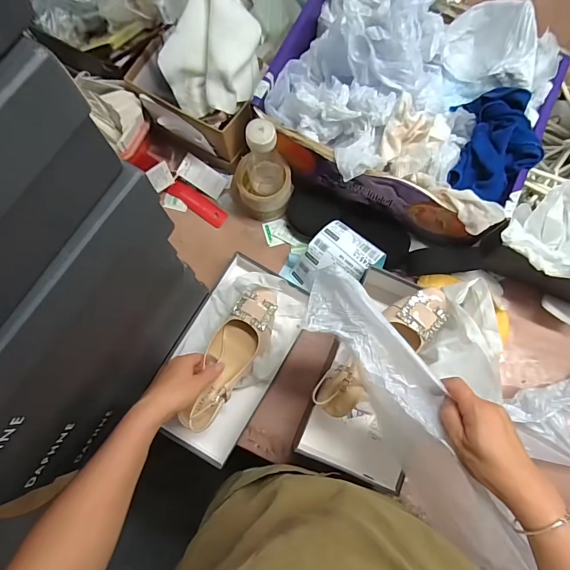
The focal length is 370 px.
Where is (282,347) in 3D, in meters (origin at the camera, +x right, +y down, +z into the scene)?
(-0.001, 0.106, 0.595)

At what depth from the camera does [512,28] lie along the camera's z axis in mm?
555

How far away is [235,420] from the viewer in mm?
567

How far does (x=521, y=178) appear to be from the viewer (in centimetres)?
52.2

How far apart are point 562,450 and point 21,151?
2.428 feet

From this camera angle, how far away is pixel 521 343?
60.8cm

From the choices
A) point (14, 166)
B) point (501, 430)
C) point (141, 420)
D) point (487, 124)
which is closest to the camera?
point (14, 166)

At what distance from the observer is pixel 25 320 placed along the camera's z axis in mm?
257

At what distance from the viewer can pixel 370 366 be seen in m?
0.407

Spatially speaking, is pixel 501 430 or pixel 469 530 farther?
pixel 469 530

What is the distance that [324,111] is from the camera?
0.540 metres

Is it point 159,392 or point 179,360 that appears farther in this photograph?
point 179,360

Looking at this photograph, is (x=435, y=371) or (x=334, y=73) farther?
(x=334, y=73)

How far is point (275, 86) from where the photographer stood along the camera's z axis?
0.577m

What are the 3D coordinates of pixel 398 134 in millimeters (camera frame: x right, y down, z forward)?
(163, -207, 535)

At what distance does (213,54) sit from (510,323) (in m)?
0.625

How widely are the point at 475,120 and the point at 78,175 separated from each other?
0.557 meters

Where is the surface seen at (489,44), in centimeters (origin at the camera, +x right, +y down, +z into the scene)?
(31.5, -36.2, 58.5)

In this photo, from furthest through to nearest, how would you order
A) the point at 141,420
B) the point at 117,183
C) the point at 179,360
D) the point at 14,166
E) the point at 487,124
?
the point at 487,124 → the point at 179,360 → the point at 141,420 → the point at 117,183 → the point at 14,166

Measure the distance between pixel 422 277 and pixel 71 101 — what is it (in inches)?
21.72

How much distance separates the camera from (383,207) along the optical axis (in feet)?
2.043

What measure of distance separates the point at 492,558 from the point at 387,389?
26.2 centimetres

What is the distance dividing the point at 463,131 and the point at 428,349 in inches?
13.47
